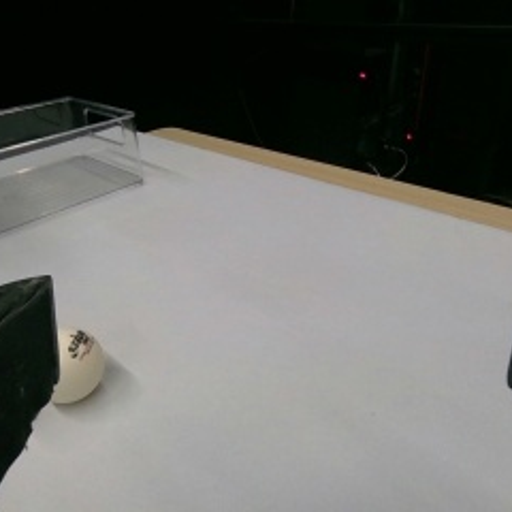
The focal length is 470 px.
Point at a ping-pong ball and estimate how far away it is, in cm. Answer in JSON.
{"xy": [82, 355], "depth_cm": 23.6}
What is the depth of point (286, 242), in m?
0.39
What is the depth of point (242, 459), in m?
0.22
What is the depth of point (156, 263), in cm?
37.5
